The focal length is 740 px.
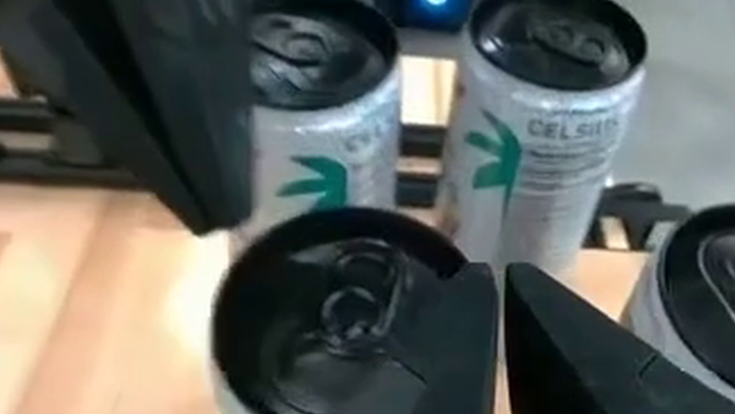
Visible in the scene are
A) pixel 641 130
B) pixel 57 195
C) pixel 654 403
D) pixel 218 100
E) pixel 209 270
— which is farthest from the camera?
pixel 641 130

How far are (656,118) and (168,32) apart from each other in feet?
6.446

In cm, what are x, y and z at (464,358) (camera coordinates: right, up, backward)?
(1.0, -1.5, -7.4)

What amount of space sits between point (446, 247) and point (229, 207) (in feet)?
0.147

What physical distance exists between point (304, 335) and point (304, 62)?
0.086 m

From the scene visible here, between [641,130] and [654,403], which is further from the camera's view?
[641,130]

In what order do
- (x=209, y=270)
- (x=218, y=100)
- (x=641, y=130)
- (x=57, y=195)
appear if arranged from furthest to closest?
(x=641, y=130) → (x=57, y=195) → (x=209, y=270) → (x=218, y=100)

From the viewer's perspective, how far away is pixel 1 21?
0.132 m

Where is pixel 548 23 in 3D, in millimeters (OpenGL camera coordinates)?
(54, 55, -215)

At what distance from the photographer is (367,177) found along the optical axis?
0.209 meters

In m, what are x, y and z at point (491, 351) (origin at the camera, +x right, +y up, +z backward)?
(0.013, -0.015, -0.076)

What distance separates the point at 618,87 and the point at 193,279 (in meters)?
0.379

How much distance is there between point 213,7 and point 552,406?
9.6 centimetres

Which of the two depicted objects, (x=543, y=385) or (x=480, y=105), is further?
(x=480, y=105)

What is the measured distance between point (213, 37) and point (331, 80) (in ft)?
0.206

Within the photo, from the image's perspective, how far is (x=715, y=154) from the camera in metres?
1.814

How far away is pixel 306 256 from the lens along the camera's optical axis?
0.151 m

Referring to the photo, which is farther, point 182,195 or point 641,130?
point 641,130

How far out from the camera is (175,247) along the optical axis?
53.8 centimetres

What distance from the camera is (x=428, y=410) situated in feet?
0.212

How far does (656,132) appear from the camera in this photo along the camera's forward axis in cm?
187.1

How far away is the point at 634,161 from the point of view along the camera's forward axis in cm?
178.8

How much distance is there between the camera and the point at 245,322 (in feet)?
0.471
